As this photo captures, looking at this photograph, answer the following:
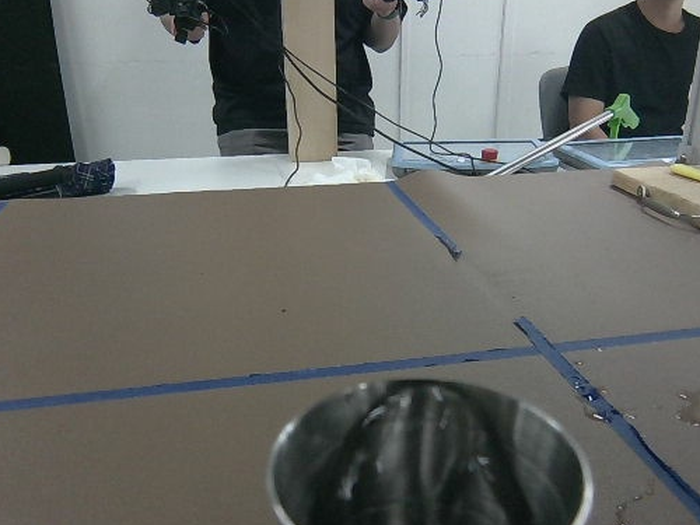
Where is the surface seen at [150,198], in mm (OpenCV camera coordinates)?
(-208, -67, 686)

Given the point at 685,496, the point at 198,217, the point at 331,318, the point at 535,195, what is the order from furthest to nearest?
the point at 535,195
the point at 198,217
the point at 331,318
the point at 685,496

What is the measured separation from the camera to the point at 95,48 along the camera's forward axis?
230.8cm

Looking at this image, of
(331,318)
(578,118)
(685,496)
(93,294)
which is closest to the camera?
(685,496)

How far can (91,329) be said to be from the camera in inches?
15.92

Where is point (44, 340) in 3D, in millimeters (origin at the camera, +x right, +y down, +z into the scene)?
(-182, 47, 392)

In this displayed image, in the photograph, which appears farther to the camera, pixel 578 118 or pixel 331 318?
pixel 578 118

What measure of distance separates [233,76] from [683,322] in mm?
1361

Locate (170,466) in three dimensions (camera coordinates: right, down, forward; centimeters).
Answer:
(-7.8, 8.8, 28.1)

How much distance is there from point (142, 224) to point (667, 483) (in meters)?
0.486

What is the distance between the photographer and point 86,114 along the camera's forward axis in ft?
7.794

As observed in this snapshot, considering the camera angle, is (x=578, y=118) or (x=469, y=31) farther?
(x=469, y=31)

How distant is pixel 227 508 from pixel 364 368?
0.393ft

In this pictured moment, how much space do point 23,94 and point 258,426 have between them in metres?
2.244

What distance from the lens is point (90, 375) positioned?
35.4 centimetres

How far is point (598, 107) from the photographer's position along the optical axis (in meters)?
1.825

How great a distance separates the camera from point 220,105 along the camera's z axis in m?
1.617

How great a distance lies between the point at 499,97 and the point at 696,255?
232.1 centimetres

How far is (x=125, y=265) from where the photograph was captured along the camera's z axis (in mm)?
506

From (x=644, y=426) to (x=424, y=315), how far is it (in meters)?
0.152

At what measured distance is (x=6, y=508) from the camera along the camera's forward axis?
0.259m

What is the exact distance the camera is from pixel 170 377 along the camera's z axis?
0.351 meters
